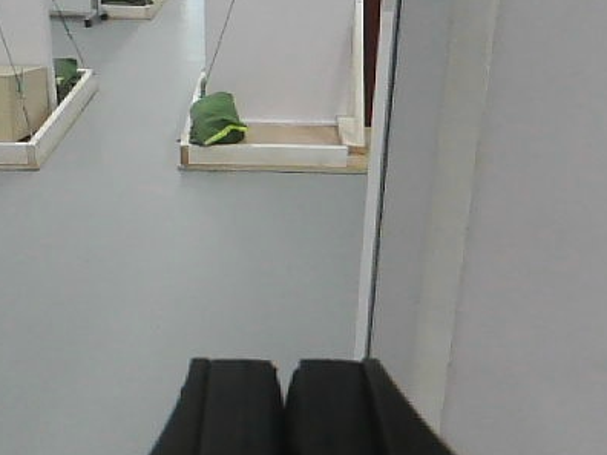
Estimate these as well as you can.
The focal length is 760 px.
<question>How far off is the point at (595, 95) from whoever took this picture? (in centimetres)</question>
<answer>around 49.2 centimetres</answer>
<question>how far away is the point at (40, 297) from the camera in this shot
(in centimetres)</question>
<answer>around 186.1 centimetres</answer>
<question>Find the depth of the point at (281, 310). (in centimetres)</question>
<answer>around 183.2 centimetres</answer>
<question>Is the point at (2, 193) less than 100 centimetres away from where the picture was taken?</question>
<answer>no</answer>
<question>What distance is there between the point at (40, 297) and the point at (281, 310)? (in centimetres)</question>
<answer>around 58.7 centimetres</answer>
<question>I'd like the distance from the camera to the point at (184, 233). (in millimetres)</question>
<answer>around 2192 millimetres</answer>
